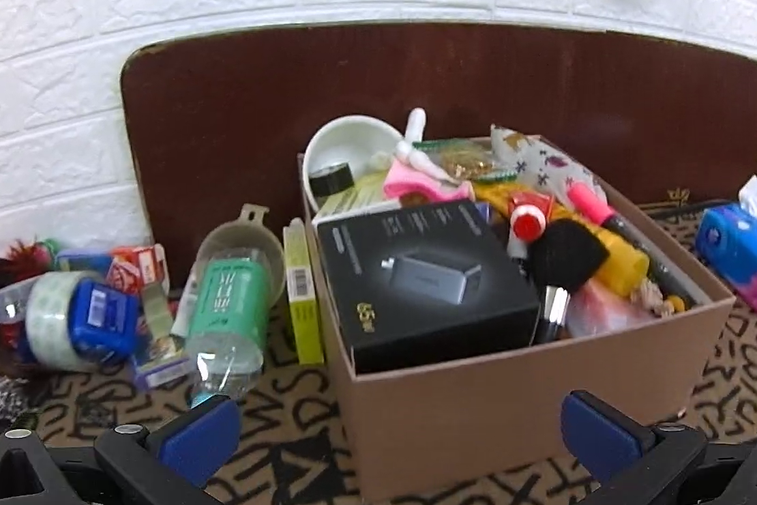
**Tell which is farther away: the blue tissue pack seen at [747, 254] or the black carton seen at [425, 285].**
The blue tissue pack

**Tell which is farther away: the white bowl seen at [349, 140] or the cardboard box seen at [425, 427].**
The white bowl

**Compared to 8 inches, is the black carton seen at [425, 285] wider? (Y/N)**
N

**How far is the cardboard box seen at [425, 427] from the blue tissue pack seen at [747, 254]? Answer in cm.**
41.3 centimetres

